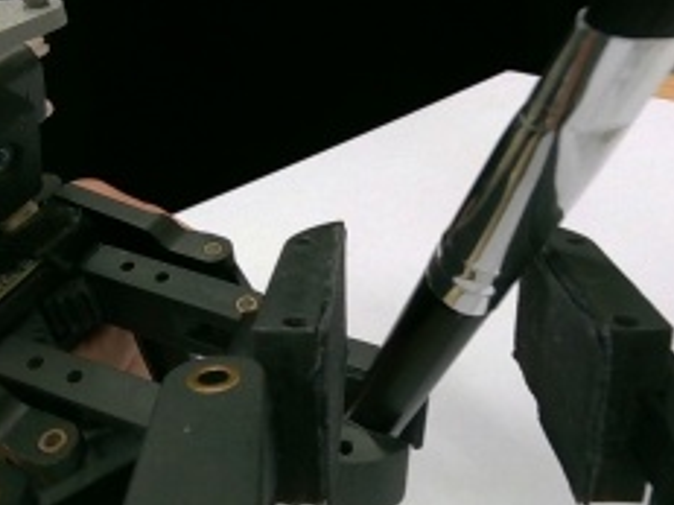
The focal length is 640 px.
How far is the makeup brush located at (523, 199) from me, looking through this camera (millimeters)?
About 73 mm
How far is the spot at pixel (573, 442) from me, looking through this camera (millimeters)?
About 80 mm
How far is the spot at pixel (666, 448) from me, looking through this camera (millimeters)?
About 67 mm
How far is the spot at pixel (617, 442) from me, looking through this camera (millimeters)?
About 73 mm
